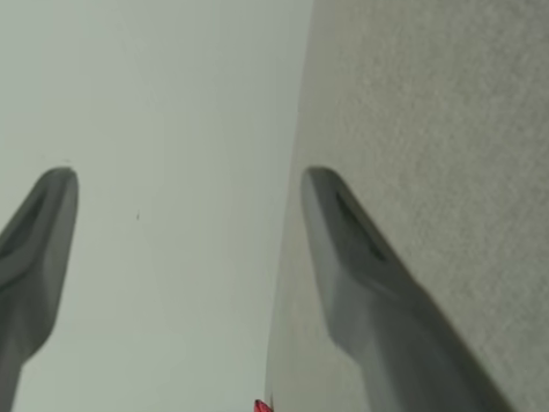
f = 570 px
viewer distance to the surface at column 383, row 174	0.290 m
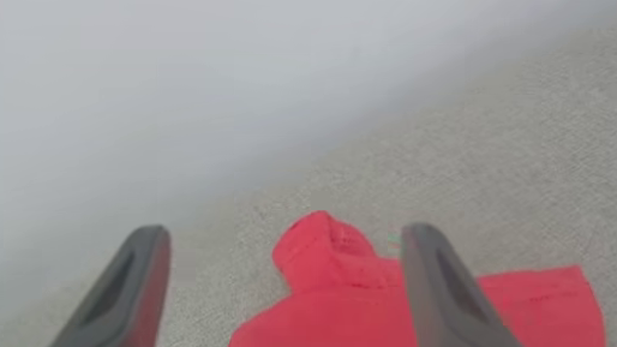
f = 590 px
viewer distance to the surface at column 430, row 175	0.387 m
